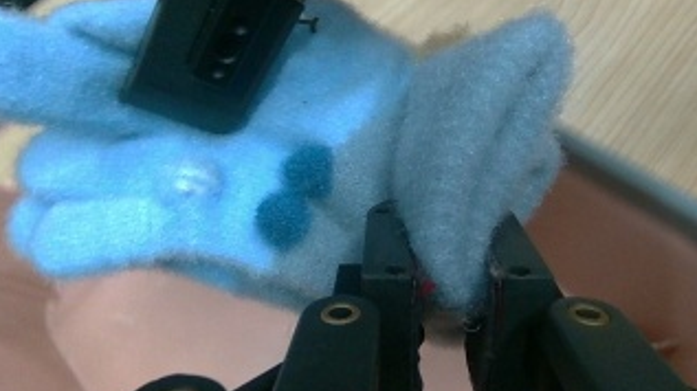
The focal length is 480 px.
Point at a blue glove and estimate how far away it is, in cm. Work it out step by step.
Pixel: (234, 207)
Endpoints: (31, 143), (559, 156)
Apparent span = sqrt((559 - 31)**2 + (156 - 143)**2) = 528 px
Actual span ~ 12.2 cm
Depth = focal length * actual span / apparent span = 480 * 12.2 / 528 = 11.1 cm
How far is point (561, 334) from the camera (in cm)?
6.7
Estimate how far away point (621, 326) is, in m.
0.069
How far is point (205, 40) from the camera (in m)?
0.095
